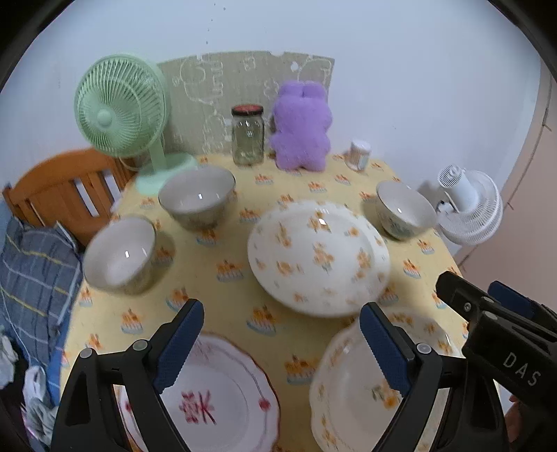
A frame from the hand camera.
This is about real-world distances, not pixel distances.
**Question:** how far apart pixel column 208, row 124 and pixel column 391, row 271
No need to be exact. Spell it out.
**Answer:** Fifty-three centimetres

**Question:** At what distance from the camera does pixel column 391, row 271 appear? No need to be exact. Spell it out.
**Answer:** Thirty-one centimetres

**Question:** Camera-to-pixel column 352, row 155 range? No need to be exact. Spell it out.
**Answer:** Forty-nine centimetres

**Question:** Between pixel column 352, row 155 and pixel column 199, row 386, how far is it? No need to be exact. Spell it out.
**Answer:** Fifty-six centimetres

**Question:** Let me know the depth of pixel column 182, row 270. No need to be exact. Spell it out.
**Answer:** Twenty-nine centimetres

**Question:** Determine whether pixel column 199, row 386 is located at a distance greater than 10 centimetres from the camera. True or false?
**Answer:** True

